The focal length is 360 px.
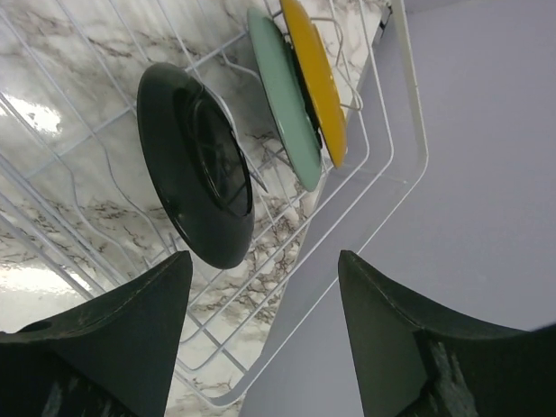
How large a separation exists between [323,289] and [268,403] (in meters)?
0.167

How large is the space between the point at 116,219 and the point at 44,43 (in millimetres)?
132

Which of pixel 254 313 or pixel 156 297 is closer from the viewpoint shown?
pixel 156 297

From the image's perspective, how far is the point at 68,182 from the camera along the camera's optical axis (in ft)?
0.845

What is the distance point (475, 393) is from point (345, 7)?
1.436 feet

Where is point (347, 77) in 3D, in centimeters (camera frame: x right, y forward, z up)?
(8.4, 43.1, 15.9)

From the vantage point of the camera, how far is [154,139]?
19.0cm

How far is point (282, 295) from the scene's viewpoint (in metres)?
0.461

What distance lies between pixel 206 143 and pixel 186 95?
0.033m

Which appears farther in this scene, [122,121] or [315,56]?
[122,121]

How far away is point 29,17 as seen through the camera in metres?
0.222

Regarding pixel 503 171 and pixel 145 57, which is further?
pixel 503 171

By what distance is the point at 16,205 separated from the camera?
9.46 inches

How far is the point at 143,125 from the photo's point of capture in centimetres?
18.8

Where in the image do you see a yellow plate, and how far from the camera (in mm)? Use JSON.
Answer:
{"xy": [314, 74], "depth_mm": 238}

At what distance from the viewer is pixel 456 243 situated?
365 millimetres

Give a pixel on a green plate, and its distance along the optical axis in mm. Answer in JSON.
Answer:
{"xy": [285, 103], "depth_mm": 229}

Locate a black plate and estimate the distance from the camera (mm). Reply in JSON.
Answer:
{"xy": [200, 168], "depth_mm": 213}

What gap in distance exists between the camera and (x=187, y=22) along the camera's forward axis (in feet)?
0.947

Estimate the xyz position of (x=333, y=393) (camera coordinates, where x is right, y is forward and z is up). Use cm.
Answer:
(6.4, 40.3, -21.3)
